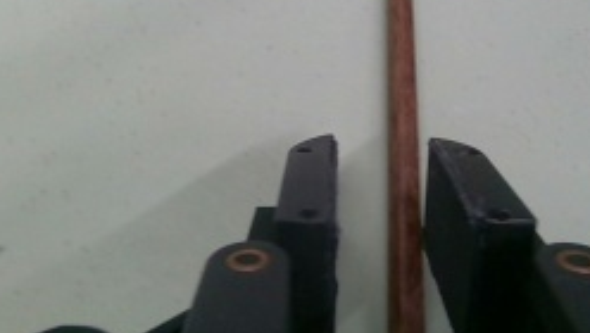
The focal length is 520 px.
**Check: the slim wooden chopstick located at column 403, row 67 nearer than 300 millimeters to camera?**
yes

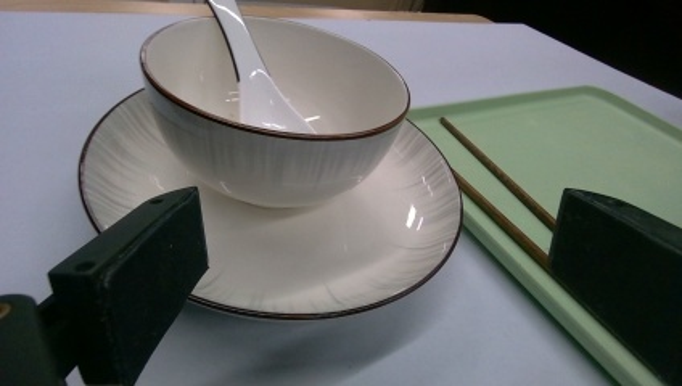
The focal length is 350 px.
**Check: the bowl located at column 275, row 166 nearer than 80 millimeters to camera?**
no

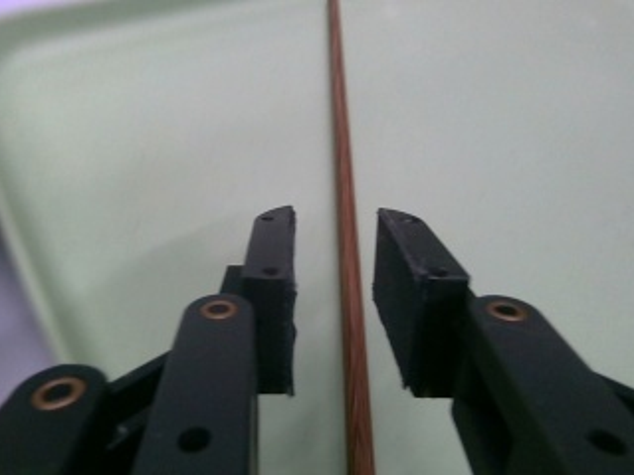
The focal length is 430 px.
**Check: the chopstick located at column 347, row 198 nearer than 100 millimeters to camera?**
no

